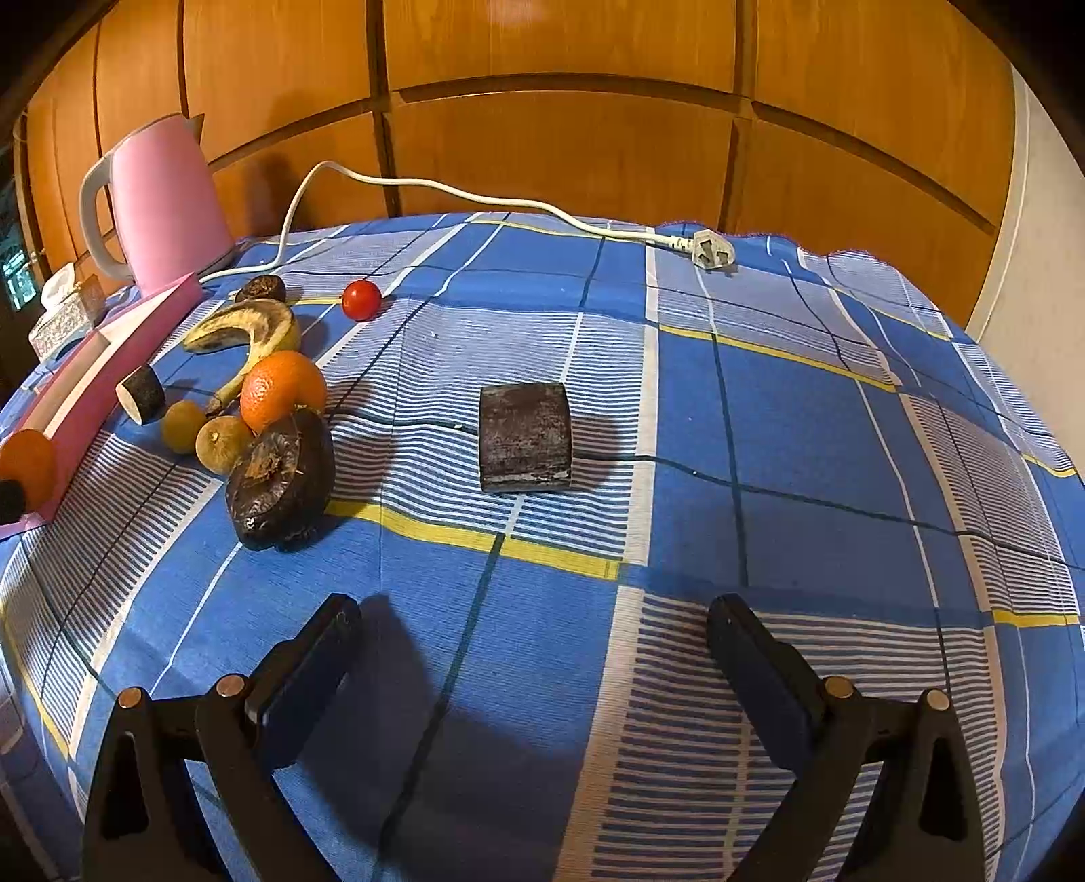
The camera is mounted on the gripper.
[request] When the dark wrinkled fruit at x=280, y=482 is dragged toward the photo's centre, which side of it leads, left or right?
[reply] right
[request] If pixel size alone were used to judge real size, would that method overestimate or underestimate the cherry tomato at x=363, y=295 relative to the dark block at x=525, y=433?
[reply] underestimate
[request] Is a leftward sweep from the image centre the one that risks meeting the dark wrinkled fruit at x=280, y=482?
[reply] yes
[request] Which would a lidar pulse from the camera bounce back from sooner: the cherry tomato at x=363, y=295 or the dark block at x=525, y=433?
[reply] the dark block
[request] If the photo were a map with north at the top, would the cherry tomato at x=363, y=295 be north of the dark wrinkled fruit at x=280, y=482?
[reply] yes
